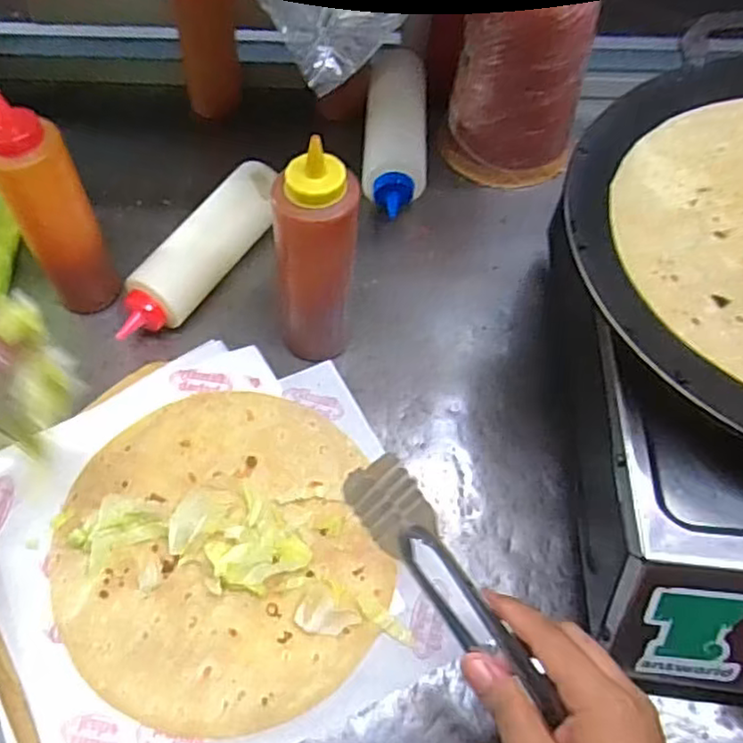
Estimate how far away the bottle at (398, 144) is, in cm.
66.1
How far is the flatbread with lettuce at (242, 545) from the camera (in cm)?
47.4
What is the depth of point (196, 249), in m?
0.569
